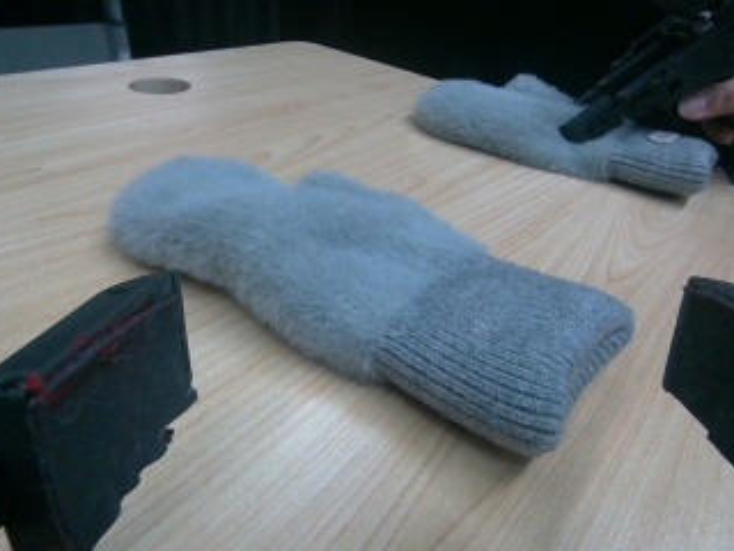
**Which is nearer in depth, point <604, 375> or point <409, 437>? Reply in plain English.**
Looking at point <604, 375> and point <409, 437>, the camera sits closer to point <409, 437>.

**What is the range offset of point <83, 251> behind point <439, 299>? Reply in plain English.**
In this image, point <83, 251> is behind point <439, 299> by roughly 54 millimeters.

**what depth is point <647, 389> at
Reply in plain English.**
Relative to the camera, point <647, 389> sits at a depth of 186 millimeters.

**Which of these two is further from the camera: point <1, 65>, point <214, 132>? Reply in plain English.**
Of point <1, 65> and point <214, 132>, the one farther from the camera is point <1, 65>.

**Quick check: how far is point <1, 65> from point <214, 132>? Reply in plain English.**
From point <1, 65> to point <214, 132> it is 1163 millimeters.

